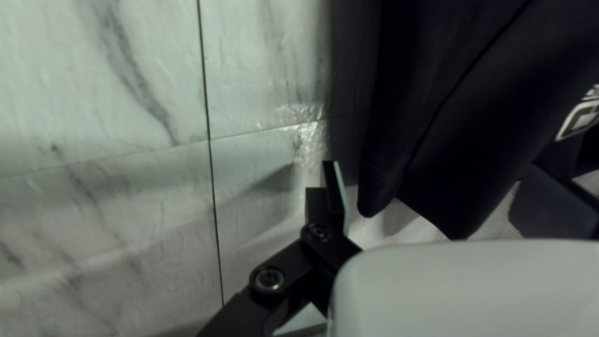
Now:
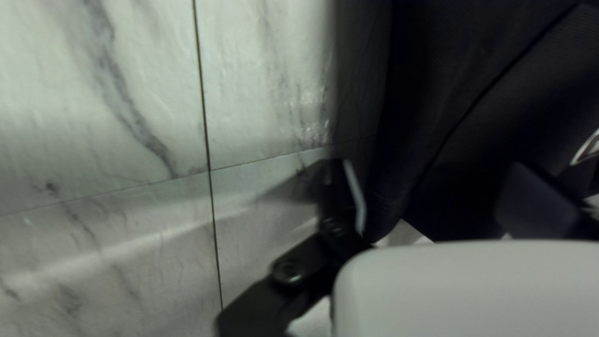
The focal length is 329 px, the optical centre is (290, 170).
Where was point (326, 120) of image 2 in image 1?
[321, 93]
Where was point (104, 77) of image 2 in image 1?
[109, 38]
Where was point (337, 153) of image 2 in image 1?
[332, 128]
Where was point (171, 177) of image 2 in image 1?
[172, 144]
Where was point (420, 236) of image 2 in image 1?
[415, 217]
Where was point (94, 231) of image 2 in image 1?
[97, 197]
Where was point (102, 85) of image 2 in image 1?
[107, 46]
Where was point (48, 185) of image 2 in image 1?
[53, 147]
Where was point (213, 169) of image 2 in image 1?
[213, 138]
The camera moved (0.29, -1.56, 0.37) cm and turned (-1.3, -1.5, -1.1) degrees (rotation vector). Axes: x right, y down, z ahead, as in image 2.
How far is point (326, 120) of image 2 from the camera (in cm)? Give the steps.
Same point in image 1: (321, 93)
Lens distortion: small
With the camera's turn undone = (321, 93) rotated by (1.3, 1.5, 1.1) degrees = (331, 86)
Shift in y = 86 − 120 = -34 px
Pixels from centre = 86 − 170 = -84 px
Depth = (focal length × move down − pixels from centre × move ahead) ÷ shift = (329 × (-1.56) − (-84) × 0.37) ÷ (-34) = (-513.24 − (-31.08)) ÷ (-34) = -482.16 ÷ (-34) = 14.2 cm
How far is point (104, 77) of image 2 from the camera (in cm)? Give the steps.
Same point in image 1: (109, 38)
Lens distortion: small
With the camera's turn undone = (109, 38) rotated by (1.3, 1.5, 1.1) degrees = (121, 28)
Shift in y = 28 − 77 = -49 px
Pixels from centre = 28 − 170 = -142 px
Depth = (focal length × move down − pixels from centre × move ahead) ÷ shift = (329 × (-1.56) − (-142) × 0.37) ÷ (-49) = (-513.24 − (-52.54)) ÷ (-49) = -460.7 ÷ (-49) = 9.4 cm
